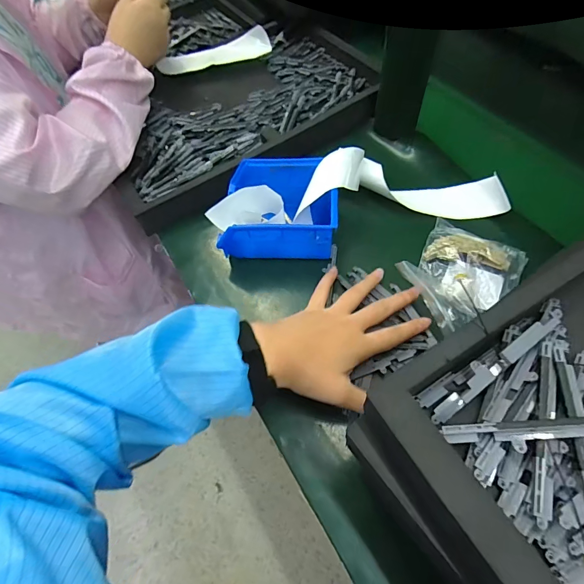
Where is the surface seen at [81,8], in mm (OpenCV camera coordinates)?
(-342, -460, 602)

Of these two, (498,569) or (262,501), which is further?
(262,501)

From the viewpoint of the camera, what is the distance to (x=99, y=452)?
0.755 ft

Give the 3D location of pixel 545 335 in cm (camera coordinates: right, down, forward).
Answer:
(14.3, 2.5, 20.9)

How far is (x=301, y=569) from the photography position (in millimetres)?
893

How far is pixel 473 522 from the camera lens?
16.6cm

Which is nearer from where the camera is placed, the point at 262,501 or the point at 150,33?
the point at 150,33

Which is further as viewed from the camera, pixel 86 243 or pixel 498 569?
pixel 86 243

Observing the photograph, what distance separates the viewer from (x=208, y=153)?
0.529 meters

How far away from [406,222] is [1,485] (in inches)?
17.64

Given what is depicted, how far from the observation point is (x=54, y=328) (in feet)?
2.737

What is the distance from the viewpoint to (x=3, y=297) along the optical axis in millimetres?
716

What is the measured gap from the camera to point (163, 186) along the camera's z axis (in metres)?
0.501

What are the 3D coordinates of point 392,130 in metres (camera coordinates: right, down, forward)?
(0.142, -0.228, 0.524)

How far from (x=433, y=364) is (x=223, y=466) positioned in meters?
0.955

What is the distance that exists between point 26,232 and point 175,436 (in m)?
0.521

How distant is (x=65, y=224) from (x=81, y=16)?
343mm

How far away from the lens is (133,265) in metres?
0.707

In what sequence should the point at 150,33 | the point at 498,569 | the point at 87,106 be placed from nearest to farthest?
the point at 498,569, the point at 87,106, the point at 150,33

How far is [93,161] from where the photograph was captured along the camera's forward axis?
0.459 m

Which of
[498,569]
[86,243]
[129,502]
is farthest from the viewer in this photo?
[129,502]

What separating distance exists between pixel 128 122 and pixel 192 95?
0.625 ft

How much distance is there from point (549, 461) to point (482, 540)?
2.12 inches
